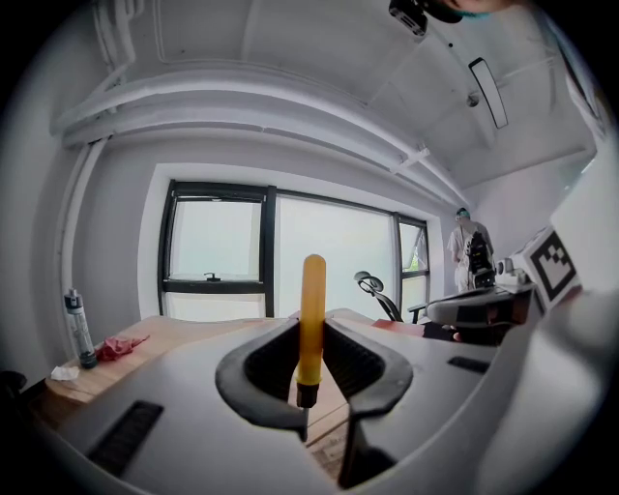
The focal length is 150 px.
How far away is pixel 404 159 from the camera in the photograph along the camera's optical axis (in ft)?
3.612

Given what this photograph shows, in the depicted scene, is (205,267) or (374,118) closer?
(374,118)

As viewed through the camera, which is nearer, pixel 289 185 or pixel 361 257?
pixel 289 185

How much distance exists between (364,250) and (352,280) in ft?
1.282

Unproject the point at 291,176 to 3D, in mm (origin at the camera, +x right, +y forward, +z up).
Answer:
(-139, 1110, 572)

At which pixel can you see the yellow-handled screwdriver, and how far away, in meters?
(311,320), 0.099 meters

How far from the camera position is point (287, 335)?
8.2 cm

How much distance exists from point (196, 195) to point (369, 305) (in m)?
2.163

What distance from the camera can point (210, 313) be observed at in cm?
103.0

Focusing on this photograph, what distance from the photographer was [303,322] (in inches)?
3.88

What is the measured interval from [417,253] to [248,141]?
2824 mm

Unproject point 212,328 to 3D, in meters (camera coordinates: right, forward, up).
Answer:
(-0.521, 0.644, -0.442)

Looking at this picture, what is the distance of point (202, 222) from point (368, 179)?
1.650 m

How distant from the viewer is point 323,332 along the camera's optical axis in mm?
97

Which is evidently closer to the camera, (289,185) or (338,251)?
(289,185)

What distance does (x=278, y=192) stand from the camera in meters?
1.323

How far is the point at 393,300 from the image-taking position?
1819 mm

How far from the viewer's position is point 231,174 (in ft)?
3.380
